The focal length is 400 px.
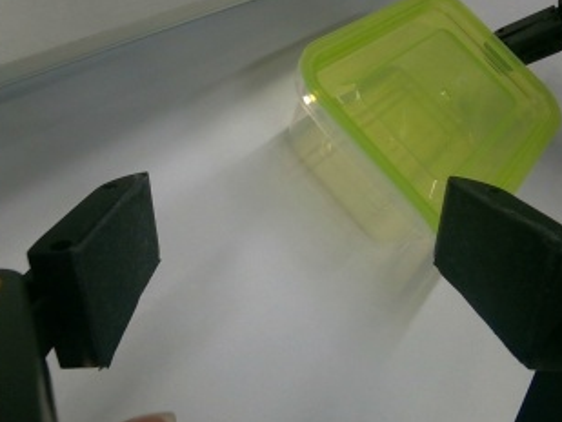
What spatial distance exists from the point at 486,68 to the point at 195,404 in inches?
9.20

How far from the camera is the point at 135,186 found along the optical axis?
9.2 cm

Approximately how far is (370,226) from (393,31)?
4.26 inches

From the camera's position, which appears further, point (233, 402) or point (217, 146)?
point (217, 146)

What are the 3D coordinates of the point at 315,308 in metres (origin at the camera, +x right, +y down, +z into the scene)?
(0.015, 0.044, 0.179)

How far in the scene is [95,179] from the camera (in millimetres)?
165

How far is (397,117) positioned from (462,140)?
0.04m

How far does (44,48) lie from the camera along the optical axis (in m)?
0.16

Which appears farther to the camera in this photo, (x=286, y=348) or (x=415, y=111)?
(x=415, y=111)

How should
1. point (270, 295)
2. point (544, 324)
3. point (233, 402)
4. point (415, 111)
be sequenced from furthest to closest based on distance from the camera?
point (415, 111) > point (270, 295) > point (233, 402) > point (544, 324)

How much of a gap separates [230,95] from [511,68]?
0.533 ft

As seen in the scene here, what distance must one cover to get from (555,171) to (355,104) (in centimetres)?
20.1

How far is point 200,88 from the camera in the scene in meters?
0.21

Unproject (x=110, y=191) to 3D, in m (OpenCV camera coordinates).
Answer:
(-0.039, -0.004, 0.090)

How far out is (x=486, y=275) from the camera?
92 millimetres

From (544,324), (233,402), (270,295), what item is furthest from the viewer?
(270,295)

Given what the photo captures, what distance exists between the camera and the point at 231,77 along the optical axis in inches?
8.56

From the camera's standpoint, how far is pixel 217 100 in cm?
20.7

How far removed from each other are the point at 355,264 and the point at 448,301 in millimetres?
56

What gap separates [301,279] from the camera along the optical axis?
18.2cm

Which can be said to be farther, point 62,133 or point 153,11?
point 153,11

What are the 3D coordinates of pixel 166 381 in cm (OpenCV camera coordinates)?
(-4.2, 6.2, 14.3)

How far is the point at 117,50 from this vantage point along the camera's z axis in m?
0.20
